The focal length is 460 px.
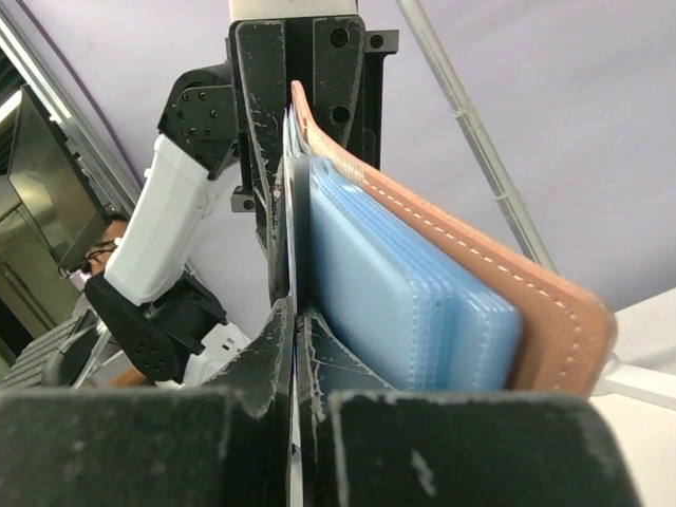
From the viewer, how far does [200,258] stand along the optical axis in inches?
29.84

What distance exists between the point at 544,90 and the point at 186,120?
1.620ft

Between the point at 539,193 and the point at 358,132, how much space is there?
0.513 meters

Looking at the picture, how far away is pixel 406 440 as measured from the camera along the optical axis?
3.2 cm

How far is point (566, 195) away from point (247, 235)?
46.9 cm

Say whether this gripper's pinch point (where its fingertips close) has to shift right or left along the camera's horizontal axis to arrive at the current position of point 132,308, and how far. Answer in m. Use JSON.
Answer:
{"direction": "left", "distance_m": 0.182}

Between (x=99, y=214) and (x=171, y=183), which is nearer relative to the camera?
(x=171, y=183)

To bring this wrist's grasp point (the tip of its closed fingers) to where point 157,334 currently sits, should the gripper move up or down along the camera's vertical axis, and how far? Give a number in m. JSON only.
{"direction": "down", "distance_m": 0.060}

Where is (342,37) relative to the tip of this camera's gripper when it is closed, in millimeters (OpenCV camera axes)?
(16, -108, 44)

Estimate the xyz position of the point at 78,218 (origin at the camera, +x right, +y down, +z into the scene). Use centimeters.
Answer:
(-36.9, -5.0, 62.0)

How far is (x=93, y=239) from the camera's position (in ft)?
2.075

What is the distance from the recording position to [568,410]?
3.5 cm

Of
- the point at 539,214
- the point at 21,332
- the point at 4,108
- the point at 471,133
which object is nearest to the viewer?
the point at 471,133

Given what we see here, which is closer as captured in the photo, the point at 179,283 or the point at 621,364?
the point at 179,283

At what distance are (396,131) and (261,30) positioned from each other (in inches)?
18.92

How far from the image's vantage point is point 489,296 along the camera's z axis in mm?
85

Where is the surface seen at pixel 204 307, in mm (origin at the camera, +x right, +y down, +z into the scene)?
(-139, 56, 462)

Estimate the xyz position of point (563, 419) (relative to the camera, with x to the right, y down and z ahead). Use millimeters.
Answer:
(16, 12, 34)

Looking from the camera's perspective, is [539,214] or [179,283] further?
[539,214]

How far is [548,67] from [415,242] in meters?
0.608

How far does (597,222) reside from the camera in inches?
25.94

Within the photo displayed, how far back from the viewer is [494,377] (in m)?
0.084

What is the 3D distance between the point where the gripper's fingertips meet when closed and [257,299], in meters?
0.635

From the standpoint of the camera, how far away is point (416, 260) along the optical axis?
3.68 inches

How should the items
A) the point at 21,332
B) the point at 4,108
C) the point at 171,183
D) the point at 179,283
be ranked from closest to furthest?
the point at 171,183, the point at 179,283, the point at 4,108, the point at 21,332

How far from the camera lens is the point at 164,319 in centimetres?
43.3

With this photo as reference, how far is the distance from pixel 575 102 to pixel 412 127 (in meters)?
0.206
